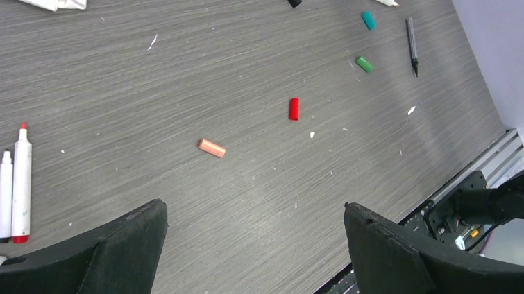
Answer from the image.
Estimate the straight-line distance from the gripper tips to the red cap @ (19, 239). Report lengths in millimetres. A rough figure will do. 249
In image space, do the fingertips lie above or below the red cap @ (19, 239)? above
